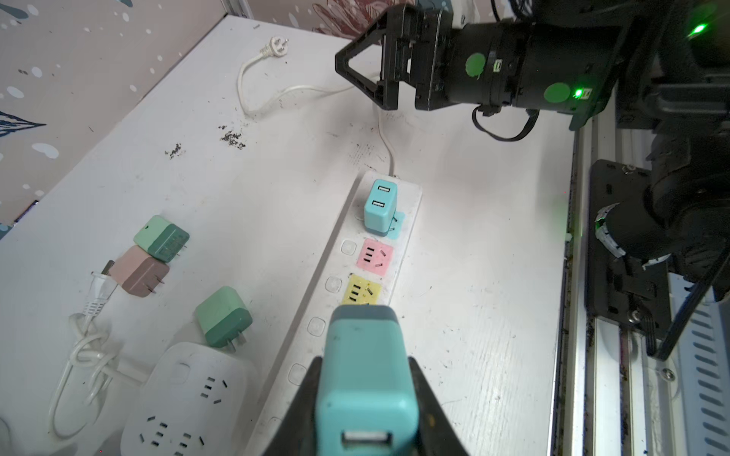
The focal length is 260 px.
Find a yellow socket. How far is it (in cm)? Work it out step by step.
Position in the image: (362, 290)
Endpoints: (346, 288), (378, 298)
Size in the image = √((378 − 346)² + (298 − 288)²) = 34 px
Actual size ≈ 3.5 cm
Distance = focal length × actual size / size in the image = 260 × 3.5 / 34 = 26.8 cm
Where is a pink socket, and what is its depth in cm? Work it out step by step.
Position in the image: (375, 256)
Endpoints: (360, 251), (390, 262)
Size in the image = √((390 − 360)² + (262 − 251)²) = 32 px
Actual size ≈ 3.5 cm
Distance = focal length × actual size / size in the image = 260 × 3.5 / 32 = 28.4 cm
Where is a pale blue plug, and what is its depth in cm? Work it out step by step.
Position in the image: (380, 206)
Endpoints: (365, 202), (395, 211)
Size in the image = √((395 − 365)² + (211 − 202)²) = 31 px
Actual size ≈ 3.2 cm
Distance = focal length × actual size / size in the image = 260 × 3.2 / 31 = 26.8 cm
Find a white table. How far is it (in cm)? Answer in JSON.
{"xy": [493, 276], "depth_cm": 29.5}
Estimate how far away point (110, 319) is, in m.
0.302
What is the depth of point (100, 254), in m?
0.339
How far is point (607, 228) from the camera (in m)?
0.284
